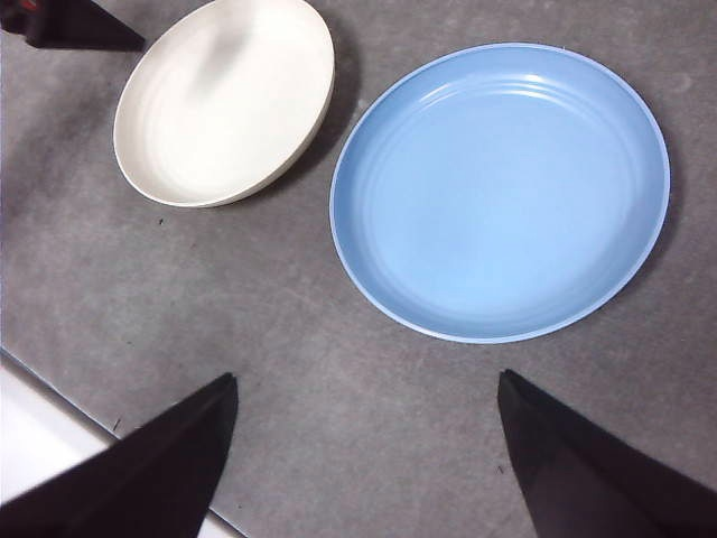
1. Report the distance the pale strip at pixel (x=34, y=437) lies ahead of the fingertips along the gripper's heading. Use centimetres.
Looks like 20 cm.
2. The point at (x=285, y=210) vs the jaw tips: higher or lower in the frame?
In the frame, the point at (x=285, y=210) appears higher than the jaw tips.
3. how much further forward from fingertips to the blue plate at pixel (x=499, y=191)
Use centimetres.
Roughly 22 cm ahead of the tips.
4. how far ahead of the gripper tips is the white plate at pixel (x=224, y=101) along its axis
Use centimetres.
35 cm along the approach axis.
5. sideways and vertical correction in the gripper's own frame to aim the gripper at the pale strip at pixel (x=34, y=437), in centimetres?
To line the gripper up with the pale strip at pixel (x=34, y=437) in its own frame, it should move 25 cm to the left and 18 cm down.
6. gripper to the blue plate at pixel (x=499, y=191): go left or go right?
Right, that's it.
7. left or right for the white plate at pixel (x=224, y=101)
The answer is left.
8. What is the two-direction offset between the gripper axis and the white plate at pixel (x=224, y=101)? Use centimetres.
It's 12 cm to the left and 5 cm up.
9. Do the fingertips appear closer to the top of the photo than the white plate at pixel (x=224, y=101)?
No.
